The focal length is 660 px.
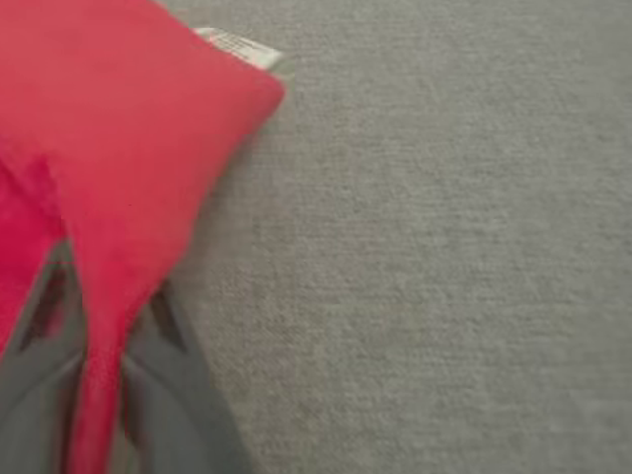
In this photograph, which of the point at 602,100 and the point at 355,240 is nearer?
the point at 355,240

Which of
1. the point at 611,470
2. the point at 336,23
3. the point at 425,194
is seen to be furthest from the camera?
the point at 336,23

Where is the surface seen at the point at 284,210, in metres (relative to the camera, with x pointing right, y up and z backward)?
(-0.006, 0.005, -0.138)

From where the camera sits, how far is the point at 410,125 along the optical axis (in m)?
0.16

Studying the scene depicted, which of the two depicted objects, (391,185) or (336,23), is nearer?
(391,185)

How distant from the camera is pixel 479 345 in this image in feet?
0.40

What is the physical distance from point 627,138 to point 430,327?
7.4cm

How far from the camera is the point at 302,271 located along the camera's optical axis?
0.13m

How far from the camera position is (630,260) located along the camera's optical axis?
0.14 meters

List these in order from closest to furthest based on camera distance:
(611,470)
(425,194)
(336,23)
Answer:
(611,470), (425,194), (336,23)

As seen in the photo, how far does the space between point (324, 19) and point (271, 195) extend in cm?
8.0

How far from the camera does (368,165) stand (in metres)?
0.15

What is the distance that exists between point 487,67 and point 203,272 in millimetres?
97

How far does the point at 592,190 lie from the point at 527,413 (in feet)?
0.19

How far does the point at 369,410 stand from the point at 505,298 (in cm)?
3.5

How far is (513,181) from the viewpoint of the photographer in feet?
0.50

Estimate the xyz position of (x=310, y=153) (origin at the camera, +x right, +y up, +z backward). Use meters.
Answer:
(-0.002, 0.018, -0.151)

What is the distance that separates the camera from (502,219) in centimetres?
14.3

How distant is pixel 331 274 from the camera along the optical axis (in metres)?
0.13

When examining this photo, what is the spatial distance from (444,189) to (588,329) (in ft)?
0.12

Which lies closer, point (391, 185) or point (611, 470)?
point (611, 470)

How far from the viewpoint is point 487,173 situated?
15.2cm

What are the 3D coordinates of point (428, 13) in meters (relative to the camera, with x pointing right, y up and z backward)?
(0.030, 0.064, -0.202)
